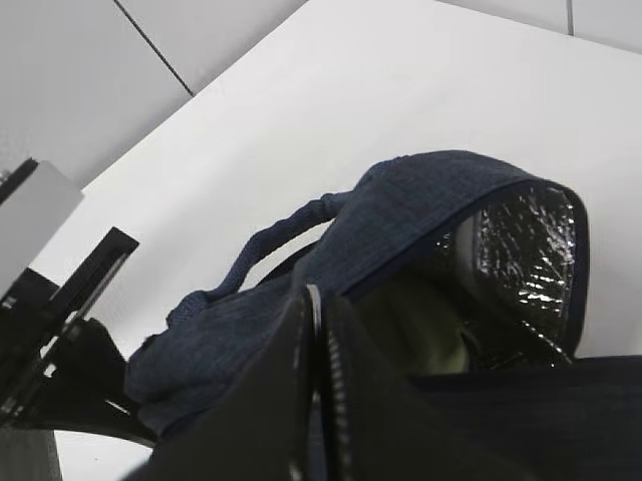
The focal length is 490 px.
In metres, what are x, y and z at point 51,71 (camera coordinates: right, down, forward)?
(-0.343, -0.191, 0.626)

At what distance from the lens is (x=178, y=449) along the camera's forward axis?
62 mm

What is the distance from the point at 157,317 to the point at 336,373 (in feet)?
1.47

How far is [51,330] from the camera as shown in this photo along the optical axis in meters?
0.25

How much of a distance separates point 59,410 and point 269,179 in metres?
0.34

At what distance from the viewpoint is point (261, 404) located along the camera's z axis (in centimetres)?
7.4

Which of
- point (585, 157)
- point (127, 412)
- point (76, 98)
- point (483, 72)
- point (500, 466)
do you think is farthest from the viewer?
point (76, 98)

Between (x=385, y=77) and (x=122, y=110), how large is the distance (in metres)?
0.38

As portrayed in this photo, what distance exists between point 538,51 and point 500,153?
12.7 centimetres

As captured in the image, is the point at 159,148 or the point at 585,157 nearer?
the point at 585,157

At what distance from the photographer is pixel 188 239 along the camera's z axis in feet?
1.79

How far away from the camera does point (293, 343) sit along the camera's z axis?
0.303 ft

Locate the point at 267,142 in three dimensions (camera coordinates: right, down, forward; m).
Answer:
(-0.066, -0.095, 0.585)

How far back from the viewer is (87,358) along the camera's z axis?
0.26 meters

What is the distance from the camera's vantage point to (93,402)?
0.26 m

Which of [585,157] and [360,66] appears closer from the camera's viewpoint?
[585,157]

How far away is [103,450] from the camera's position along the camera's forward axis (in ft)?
1.39
